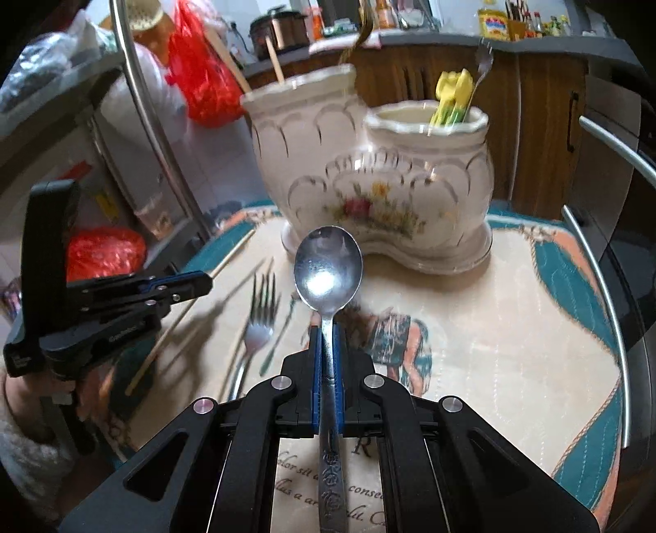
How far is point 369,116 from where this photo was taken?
0.138 meters

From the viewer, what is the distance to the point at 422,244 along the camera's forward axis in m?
0.164

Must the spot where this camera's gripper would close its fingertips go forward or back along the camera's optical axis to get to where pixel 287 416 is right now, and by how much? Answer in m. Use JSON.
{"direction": "back", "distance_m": 0.062}

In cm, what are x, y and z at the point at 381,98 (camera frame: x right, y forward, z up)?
(20.2, 79.0, 66.3)

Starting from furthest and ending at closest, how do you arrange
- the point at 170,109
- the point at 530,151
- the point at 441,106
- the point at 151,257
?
the point at 530,151 > the point at 170,109 > the point at 151,257 > the point at 441,106

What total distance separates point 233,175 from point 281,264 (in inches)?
39.33

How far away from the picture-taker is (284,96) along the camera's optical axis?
118 mm

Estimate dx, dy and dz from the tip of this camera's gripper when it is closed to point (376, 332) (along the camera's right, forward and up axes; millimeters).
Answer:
(32, 39, -6)

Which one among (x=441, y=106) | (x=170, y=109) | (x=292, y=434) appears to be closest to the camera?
(x=292, y=434)

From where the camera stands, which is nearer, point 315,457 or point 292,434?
point 292,434

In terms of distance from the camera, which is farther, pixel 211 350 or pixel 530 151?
pixel 530 151

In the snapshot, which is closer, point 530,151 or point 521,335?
point 521,335

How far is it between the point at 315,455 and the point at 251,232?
24.2cm

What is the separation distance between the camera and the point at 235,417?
0.067 metres

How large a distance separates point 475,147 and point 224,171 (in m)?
1.097

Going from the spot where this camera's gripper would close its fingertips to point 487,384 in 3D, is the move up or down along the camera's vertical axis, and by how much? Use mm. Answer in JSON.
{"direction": "down", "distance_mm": 32}

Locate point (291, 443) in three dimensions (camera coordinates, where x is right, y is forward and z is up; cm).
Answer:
(-2.2, 12.4, -10.2)

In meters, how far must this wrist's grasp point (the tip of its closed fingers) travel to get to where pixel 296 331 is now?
0.060

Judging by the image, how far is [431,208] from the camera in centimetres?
13.7

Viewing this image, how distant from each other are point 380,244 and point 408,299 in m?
0.048

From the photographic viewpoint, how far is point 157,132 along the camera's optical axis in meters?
0.365

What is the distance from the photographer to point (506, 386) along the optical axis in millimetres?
114

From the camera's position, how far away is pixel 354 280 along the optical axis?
0.445 feet

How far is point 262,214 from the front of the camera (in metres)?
0.311

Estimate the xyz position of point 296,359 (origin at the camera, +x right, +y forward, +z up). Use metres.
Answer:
(-0.012, 0.093, -0.034)

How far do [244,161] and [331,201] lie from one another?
1129mm
